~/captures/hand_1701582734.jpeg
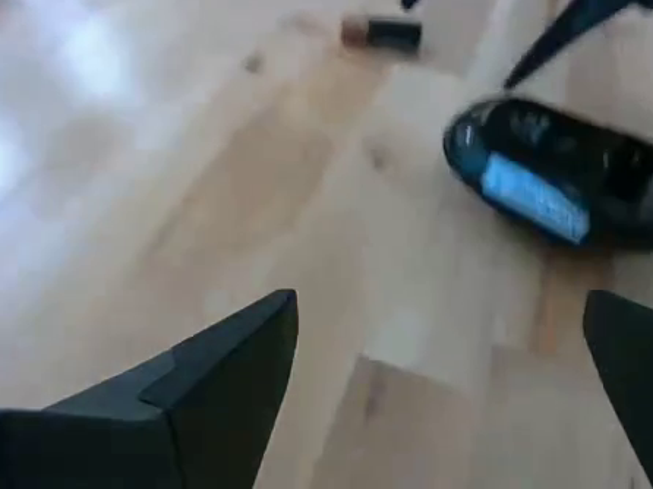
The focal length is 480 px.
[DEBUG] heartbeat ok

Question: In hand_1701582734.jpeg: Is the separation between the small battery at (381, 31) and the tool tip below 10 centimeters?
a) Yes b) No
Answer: b

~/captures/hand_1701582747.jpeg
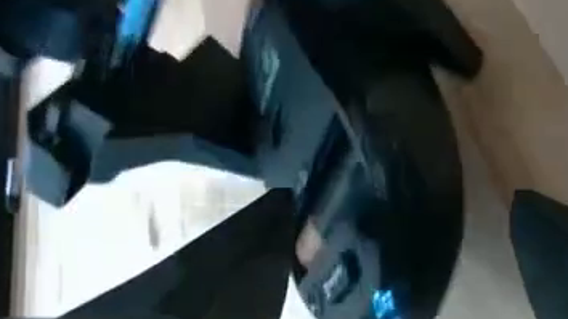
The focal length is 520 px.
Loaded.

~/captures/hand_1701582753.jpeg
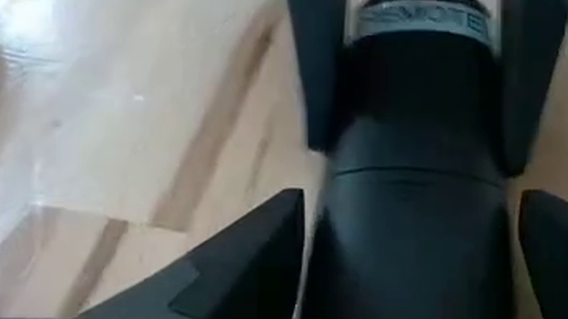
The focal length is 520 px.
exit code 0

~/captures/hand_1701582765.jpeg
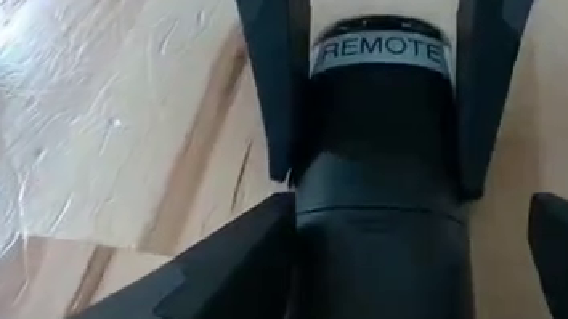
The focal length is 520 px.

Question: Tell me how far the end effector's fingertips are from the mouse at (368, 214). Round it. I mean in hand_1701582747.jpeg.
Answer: 2 centimeters.

